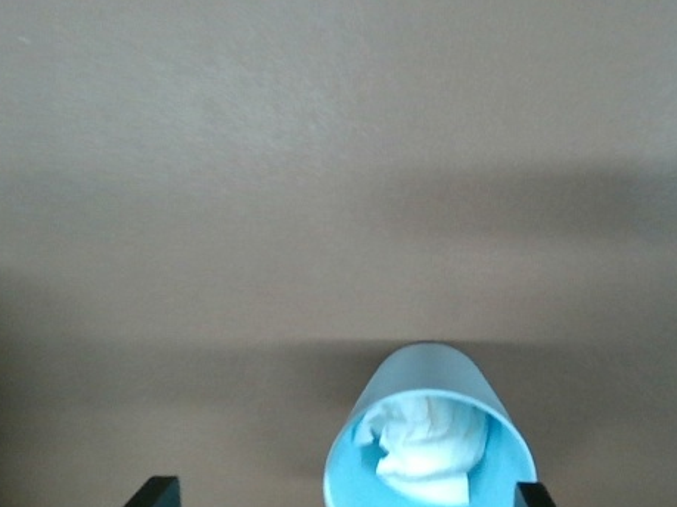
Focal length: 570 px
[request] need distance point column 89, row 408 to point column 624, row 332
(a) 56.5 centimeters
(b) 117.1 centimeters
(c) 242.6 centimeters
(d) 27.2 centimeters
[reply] (d)
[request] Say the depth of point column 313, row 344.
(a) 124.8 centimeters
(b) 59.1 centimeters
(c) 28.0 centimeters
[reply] (c)
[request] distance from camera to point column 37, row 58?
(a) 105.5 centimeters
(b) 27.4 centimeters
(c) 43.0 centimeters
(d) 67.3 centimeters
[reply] (b)
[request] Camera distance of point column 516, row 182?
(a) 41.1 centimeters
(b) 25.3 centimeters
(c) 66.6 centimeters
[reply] (b)
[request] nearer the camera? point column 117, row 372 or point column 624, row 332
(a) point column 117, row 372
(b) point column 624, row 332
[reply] (b)
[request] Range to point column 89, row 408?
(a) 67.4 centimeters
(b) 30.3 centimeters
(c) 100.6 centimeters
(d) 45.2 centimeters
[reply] (b)
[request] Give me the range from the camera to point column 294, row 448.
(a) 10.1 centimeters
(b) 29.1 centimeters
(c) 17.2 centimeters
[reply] (b)
